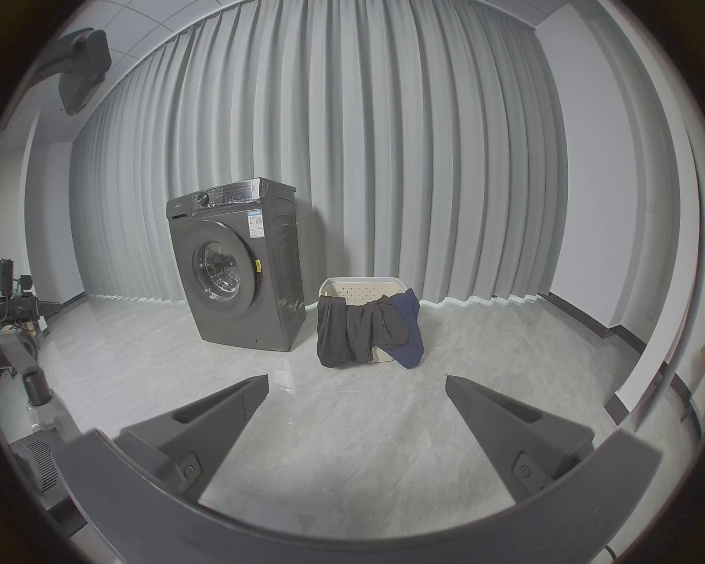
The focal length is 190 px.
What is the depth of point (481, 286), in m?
1.369
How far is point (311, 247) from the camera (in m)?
1.308
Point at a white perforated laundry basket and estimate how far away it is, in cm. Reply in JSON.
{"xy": [358, 290], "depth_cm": 99.7}
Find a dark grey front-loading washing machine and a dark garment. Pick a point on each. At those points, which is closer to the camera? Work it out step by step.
Dark grey front-loading washing machine: pixel (233, 234), depth ≈ 68.4 cm
Dark garment: pixel (334, 351), depth ≈ 75.5 cm
Compare the depths: 68.4 < 75.5
Answer: dark grey front-loading washing machine
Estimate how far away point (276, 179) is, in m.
1.131
